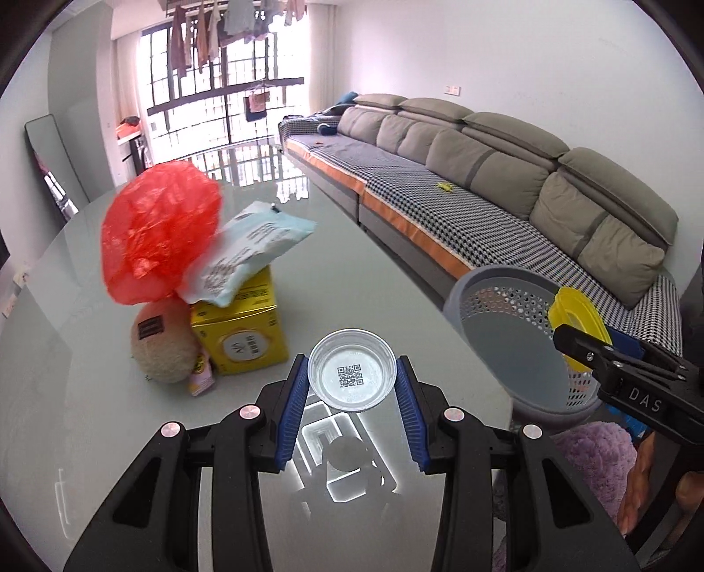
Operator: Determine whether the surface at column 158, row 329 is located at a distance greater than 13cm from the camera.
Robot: Yes.
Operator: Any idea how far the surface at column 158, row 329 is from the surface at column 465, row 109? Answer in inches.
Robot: 81.4in.
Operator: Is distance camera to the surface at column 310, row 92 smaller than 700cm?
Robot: Yes.
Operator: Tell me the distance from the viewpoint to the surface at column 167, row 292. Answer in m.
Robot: 0.179m.
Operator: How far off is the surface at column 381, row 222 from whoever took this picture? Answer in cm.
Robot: 135.8cm.
